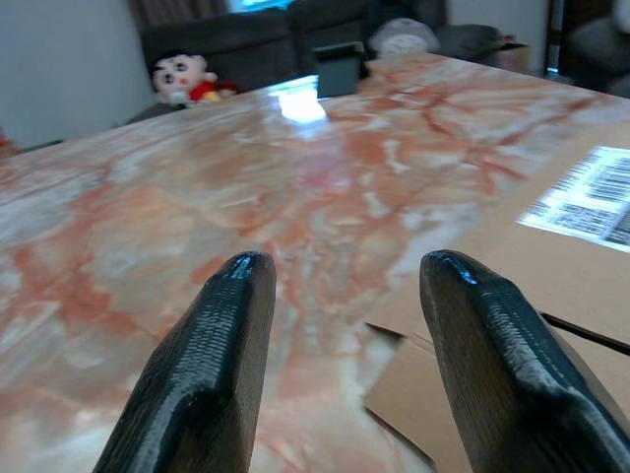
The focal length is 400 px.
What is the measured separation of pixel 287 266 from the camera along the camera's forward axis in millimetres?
251

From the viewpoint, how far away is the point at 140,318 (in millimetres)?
240

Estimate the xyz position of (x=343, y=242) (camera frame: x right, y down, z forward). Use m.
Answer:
(0.016, 0.003, 0.262)

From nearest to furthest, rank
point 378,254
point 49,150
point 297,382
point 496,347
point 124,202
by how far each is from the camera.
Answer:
1. point 496,347
2. point 297,382
3. point 378,254
4. point 124,202
5. point 49,150

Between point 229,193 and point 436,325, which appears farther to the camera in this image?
point 229,193

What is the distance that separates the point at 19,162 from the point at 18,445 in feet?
2.497

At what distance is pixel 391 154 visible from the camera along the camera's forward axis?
0.379m

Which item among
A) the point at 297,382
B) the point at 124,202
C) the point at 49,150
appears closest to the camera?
the point at 297,382

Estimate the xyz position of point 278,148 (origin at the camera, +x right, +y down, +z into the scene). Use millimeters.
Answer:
(-49, -106, 476)

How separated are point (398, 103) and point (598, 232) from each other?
394mm

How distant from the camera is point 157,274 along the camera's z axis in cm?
27.6

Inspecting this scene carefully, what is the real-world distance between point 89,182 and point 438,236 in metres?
0.469

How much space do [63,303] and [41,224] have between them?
0.201 metres

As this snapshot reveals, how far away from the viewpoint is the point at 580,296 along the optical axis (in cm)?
15.0

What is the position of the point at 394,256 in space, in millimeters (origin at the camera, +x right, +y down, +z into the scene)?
(44, 11, 238)

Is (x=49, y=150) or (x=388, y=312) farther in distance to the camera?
(x=49, y=150)

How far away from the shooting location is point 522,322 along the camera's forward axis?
0.064m

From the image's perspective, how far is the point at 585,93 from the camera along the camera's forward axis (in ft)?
1.392

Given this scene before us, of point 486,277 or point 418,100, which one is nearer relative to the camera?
point 486,277

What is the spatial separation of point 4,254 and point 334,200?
310mm

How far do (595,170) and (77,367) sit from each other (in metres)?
0.310

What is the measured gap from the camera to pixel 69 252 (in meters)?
0.339

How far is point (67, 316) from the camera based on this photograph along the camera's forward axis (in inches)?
10.11
